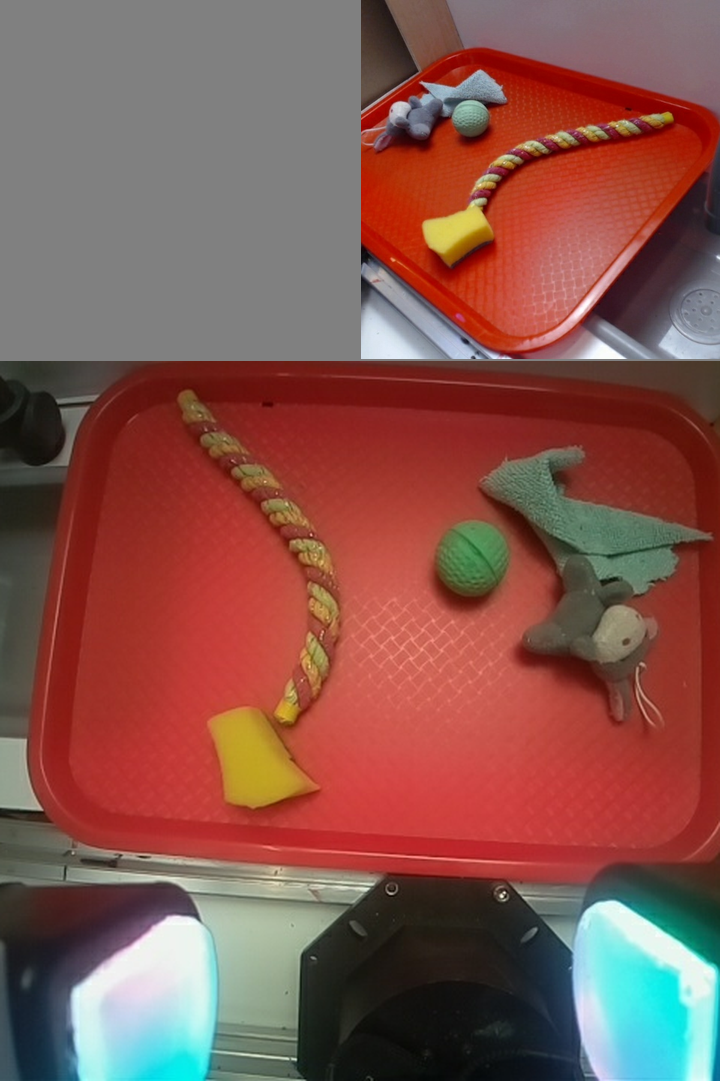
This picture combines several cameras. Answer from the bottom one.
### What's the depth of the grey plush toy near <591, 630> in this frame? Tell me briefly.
I'd say 258 mm.

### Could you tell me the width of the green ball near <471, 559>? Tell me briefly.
Somewhere near 39 mm.

